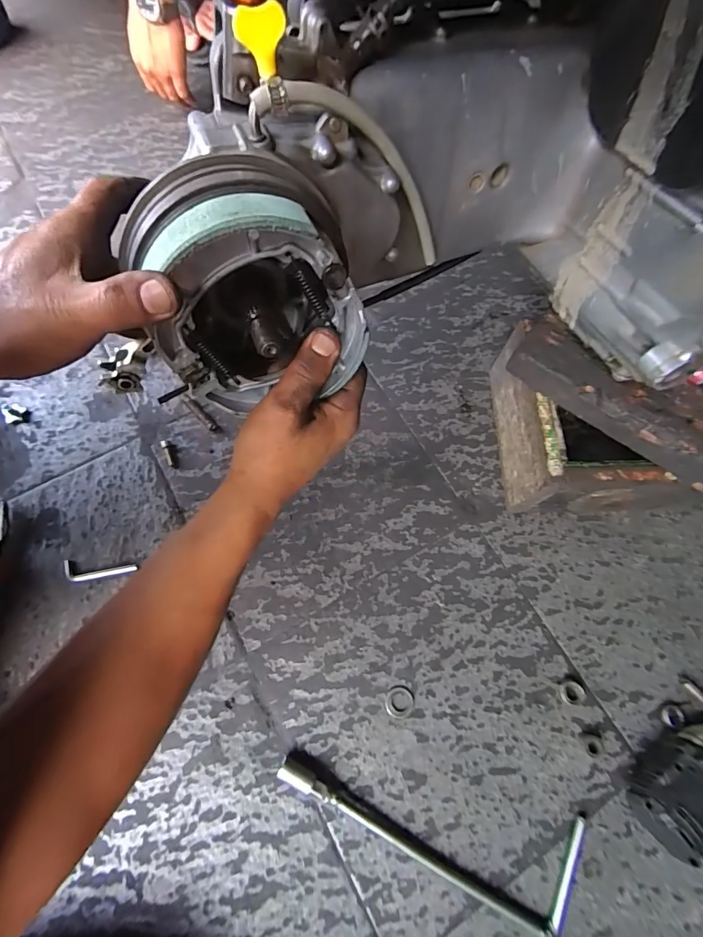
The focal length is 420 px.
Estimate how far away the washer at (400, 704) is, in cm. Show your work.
Edge pixels: (399, 685), (399, 719)
Actual size ≈ 3.5 cm
Size in pixels = 719 − 685 = 34 px
Depth = focal length × actual size / size in pixels = 420 × 3.5 / 34 = 43.2 cm
